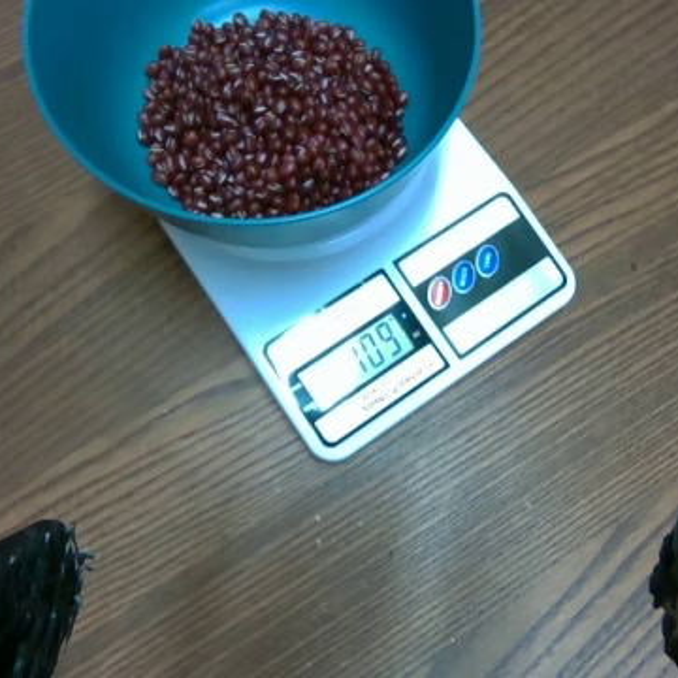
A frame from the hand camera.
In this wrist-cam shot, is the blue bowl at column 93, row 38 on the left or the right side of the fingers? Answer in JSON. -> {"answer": "left"}
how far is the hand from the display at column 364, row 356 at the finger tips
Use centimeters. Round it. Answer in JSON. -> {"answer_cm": 19}
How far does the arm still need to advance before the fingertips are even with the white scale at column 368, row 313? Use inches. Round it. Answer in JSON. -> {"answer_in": 7}
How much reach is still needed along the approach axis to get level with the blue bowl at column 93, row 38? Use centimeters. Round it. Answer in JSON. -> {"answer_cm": 21}
